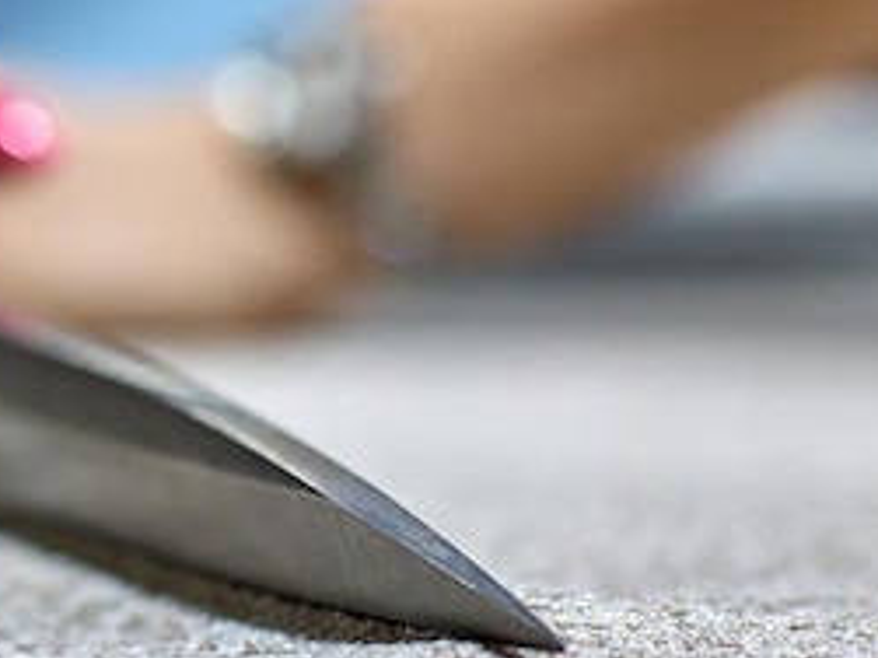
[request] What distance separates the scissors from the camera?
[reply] 537 mm.
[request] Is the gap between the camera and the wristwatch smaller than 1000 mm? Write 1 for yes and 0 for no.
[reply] 1
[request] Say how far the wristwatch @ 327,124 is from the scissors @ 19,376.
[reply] 311 mm.
